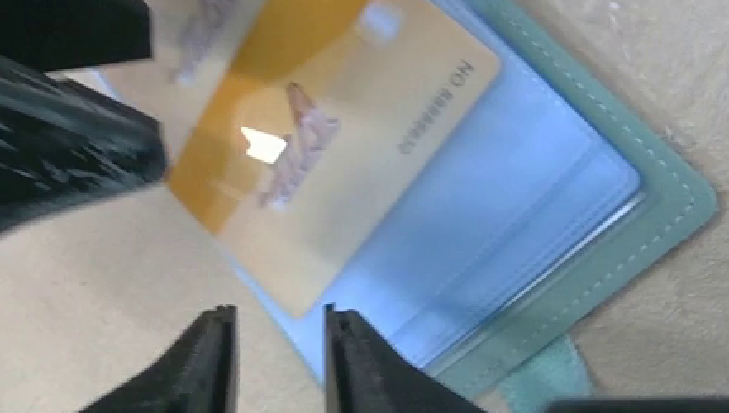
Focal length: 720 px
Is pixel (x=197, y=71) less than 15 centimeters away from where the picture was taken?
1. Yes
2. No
2
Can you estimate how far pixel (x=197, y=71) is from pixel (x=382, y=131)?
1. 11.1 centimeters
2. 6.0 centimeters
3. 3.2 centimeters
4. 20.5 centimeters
2
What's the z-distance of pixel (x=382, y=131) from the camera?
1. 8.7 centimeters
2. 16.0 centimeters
2
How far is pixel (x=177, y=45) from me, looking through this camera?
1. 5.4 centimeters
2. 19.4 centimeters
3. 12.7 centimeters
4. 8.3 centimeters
2
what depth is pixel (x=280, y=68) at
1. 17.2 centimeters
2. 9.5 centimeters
1
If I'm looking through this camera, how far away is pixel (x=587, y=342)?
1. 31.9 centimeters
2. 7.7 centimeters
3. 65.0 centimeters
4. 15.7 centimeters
4
